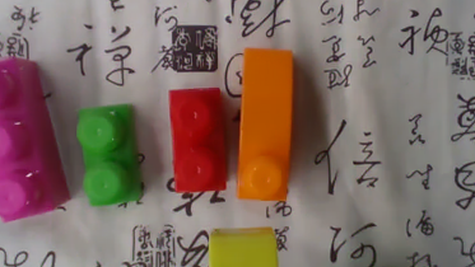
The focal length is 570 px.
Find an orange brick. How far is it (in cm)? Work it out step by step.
Location: (265, 143)
Opposite edges: (241, 123), (291, 126)
Apparent size = √((291 - 241)² + (126 - 123)²) = 50 px
Physical size ≈ 3.0 cm
Depth = focal length · physical size / apparent size = 570 · 3.0 / 50 = 34.2 cm
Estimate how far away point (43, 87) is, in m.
0.372
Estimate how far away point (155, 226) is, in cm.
37.9
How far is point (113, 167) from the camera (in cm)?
34.1
